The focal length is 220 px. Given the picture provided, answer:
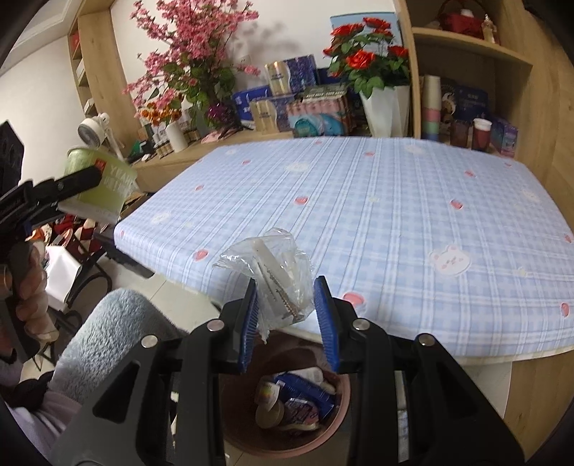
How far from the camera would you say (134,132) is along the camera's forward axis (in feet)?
5.120

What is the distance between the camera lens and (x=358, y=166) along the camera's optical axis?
1.558 feet

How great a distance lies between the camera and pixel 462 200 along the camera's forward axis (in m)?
0.315

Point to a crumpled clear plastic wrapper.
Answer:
[276, 272]

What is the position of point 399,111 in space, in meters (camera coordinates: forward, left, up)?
(0.544, -0.342, 0.362)

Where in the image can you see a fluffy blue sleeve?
[107,333]

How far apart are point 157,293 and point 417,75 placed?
1392mm

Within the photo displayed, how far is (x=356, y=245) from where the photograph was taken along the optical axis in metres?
0.301

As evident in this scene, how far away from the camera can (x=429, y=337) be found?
0.209ft

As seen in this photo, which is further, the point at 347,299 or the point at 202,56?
the point at 202,56

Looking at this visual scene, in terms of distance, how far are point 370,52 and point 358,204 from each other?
1.447 feet

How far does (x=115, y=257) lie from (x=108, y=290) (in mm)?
228

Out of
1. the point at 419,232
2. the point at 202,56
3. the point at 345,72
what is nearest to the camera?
the point at 419,232

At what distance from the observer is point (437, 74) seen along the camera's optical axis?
0.566 m

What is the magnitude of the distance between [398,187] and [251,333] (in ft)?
1.304

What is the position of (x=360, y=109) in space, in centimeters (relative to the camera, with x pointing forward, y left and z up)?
(77.1, -29.7, 49.3)

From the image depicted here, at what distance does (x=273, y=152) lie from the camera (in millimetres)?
652

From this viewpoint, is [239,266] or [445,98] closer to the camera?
[239,266]

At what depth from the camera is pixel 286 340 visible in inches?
17.24
